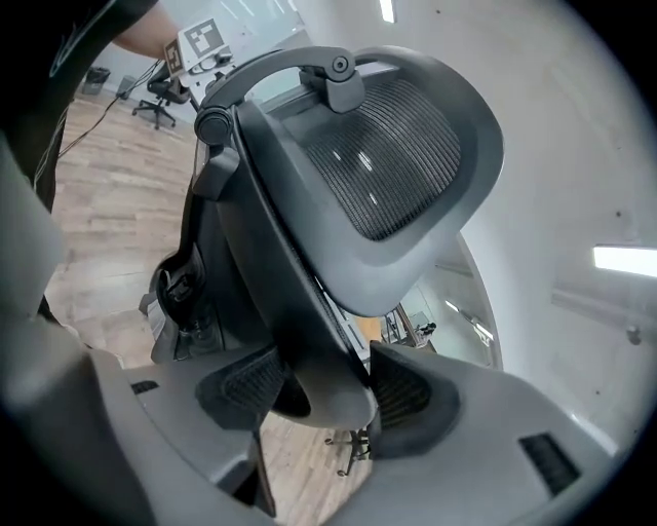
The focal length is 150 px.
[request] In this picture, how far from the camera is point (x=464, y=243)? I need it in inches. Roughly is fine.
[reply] 66 inches
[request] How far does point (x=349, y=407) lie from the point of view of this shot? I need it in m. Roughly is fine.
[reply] 0.08 meters
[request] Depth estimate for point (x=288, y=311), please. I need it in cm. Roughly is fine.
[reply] 8 centimeters
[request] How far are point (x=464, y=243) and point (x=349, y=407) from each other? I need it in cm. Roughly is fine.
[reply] 244 centimeters
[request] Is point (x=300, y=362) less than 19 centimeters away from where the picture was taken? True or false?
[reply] true
